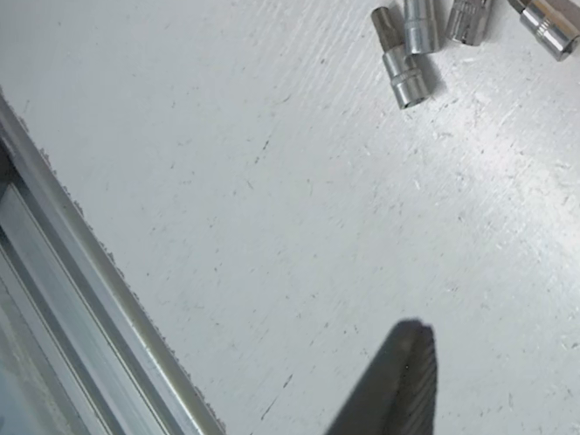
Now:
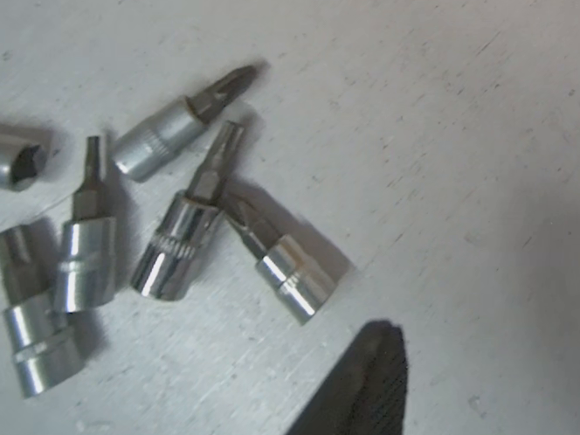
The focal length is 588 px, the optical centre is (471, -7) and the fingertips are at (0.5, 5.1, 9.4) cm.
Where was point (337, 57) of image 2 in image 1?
out of view
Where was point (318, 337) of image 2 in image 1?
[574, 77]
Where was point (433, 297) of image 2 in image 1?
out of view
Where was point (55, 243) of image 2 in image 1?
[401, 13]
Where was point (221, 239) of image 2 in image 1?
[496, 1]
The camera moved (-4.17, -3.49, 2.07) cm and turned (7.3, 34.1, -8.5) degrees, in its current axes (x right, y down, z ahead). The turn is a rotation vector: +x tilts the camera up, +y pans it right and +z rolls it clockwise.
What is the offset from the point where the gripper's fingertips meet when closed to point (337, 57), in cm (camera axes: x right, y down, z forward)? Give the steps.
In image 1: out of view, so can't triangulate
Depth ≈ 15.0 cm
Right of the camera = (x − centre x) × depth / focal length = (337 − 471) × 15.0 / 588 = -3.4 cm
Down from the camera = (y − centre y) × depth / focal length = (57 − (-7)) × 15.0 / 588 = 1.6 cm
Offset = (right, down, depth) − fingertips = (-3.4, 1.6, 15.0) − (0.5, 5.1, 9.4) = (-3.9, -3.5, 5.6) cm
Between the fingers? no
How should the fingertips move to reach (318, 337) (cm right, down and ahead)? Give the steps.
In image 1: (574, 77)
Lens distortion: small, but non-square pixels can throw off triangulation
Depth ≈ 14.0 cm
Right of the camera ≈ -3.7 cm
Down from the camera ≈ 7.7 cm
Offset = (right, down, depth) − fingertips = (-3.7, 7.7, 14.0) − (0.5, 5.1, 9.4) = (-4.2, 2.6, 4.6) cm
Between the fingers? no
